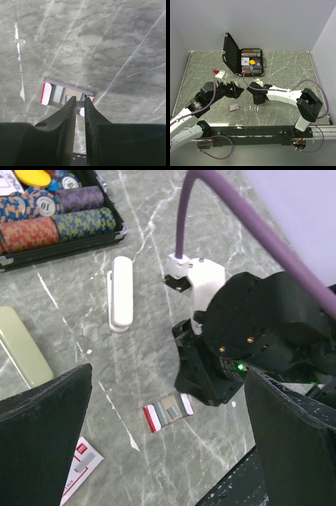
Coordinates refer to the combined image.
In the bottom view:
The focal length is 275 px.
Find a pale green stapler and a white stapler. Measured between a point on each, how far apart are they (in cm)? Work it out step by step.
Pale green stapler: at (22, 345), depth ≈ 31.0 cm
White stapler: at (121, 302), depth ≈ 38.7 cm
Gap across the image ≈ 11.5 cm
Depth gap = 38.7 - 31.0 = 7.7 cm
Distance = √(gap across the image² + depth gap²) = √(11.5² + 7.7²) = 13.8 cm
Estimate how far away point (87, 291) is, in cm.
41.7
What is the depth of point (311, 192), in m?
0.656
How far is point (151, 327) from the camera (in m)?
0.441
